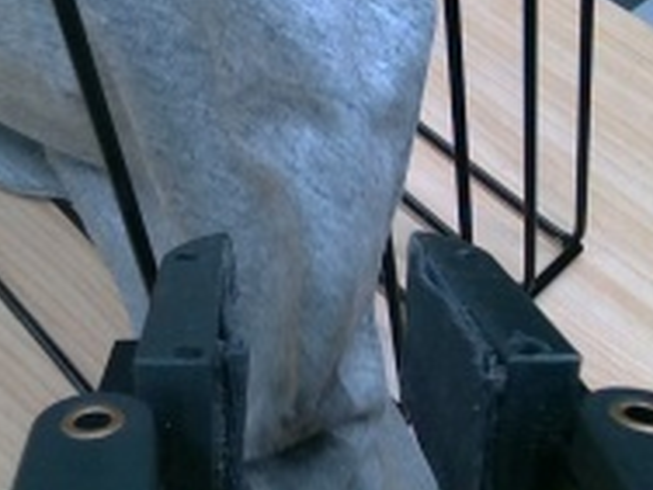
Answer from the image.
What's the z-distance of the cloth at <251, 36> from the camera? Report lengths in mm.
140

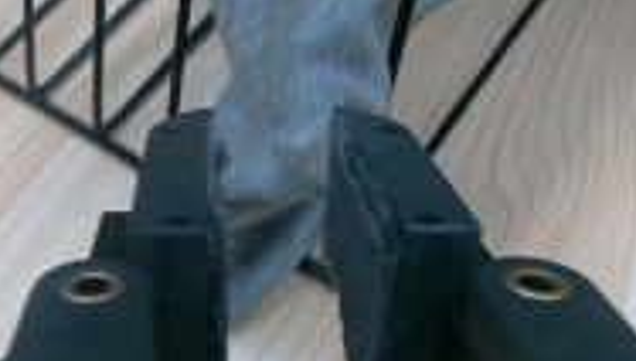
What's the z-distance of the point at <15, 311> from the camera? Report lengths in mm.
211

